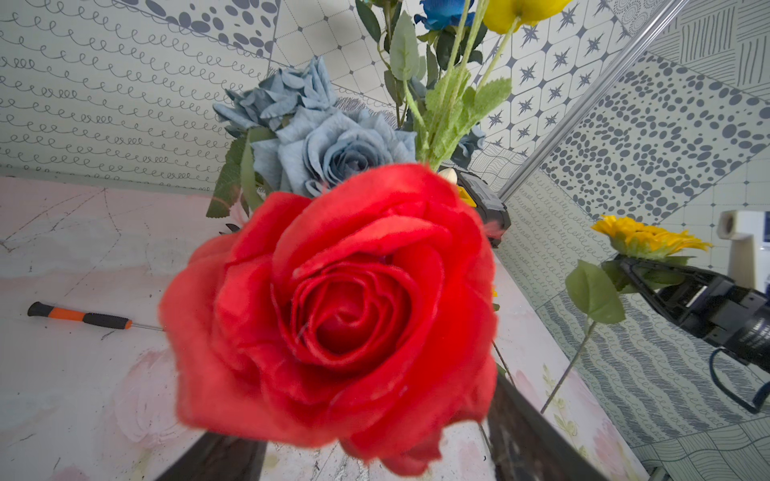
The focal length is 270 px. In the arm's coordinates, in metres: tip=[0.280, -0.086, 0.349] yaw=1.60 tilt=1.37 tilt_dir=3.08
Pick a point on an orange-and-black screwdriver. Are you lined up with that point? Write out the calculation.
Orange-and-black screwdriver: pixel (79, 317)
Where the gripper would land if lowered straight down: (380, 386)
Offset right in the image ≈ -0.259 m
Offset up in the image ≈ 0.151 m
Image right, in the arm's axes = (cos(yaw), sin(yaw)) = (cos(1.60), sin(1.60)) = (-0.029, 1.000)
Image up, in the arm's axes = (-sin(yaw), cos(yaw)) = (-1.000, -0.029)
Move = offset right · image right + offset up · image up = -0.259 · (-0.029, 1.000) + 0.151 · (-1.000, -0.029) = (-0.143, -0.263) m
Target = tip + move = (0.280, -0.086) + (-0.143, -0.263) = (0.137, -0.349) m
Distance to move = √((-0.143)² + (-0.263)²) = 0.299 m
Lined up (within 0.02 m)? 0.299 ≥ 0.02, so no
